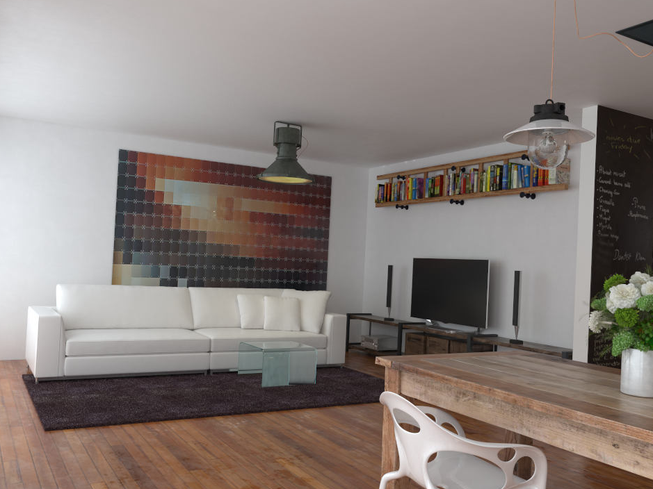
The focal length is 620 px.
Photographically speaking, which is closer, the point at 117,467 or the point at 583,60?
the point at 117,467

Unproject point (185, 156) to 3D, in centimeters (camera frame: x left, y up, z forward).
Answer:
(167, 104, 729)

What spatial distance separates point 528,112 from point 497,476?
12.1 ft

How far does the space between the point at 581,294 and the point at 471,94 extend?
181 cm

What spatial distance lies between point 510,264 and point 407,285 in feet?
5.58

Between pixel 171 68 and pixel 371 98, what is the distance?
5.19 ft

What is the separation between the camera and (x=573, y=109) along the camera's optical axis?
5.05 metres

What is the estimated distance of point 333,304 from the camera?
8.31 metres

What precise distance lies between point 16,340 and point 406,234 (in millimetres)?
4597

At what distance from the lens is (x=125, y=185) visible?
6.93 m

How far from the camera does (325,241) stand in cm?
823

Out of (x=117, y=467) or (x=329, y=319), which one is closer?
(x=117, y=467)

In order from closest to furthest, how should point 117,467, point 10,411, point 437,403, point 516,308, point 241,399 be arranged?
point 437,403 → point 117,467 → point 10,411 → point 241,399 → point 516,308

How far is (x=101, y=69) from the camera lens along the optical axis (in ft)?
15.0

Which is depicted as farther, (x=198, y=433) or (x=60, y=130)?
(x=60, y=130)

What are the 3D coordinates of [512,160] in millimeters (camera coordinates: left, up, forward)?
(-1903, 858, 6341)

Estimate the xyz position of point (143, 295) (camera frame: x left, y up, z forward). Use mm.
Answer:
(1865, -522, 6274)

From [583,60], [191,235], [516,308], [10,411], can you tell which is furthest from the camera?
[191,235]

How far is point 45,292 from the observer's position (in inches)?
257

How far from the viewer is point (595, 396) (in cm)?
216

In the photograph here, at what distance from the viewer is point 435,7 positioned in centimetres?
321

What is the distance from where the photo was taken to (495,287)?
6436mm

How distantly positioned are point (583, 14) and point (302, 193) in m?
5.14
